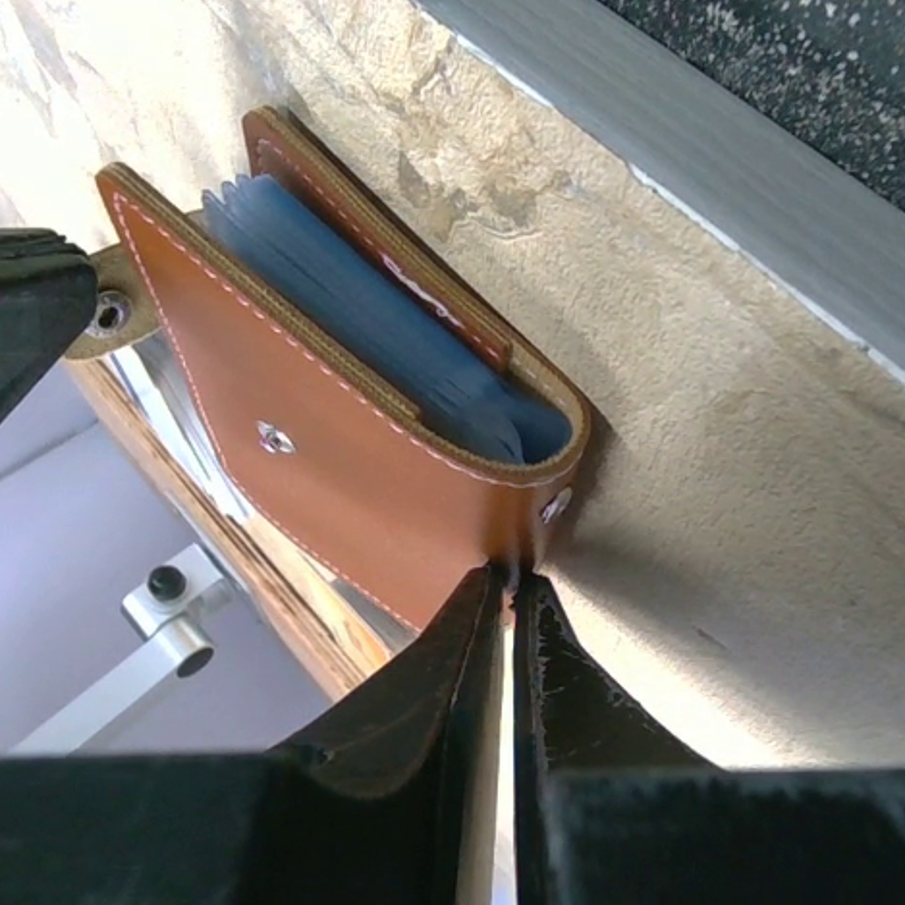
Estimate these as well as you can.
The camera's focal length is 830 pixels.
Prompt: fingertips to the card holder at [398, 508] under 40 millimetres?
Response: yes

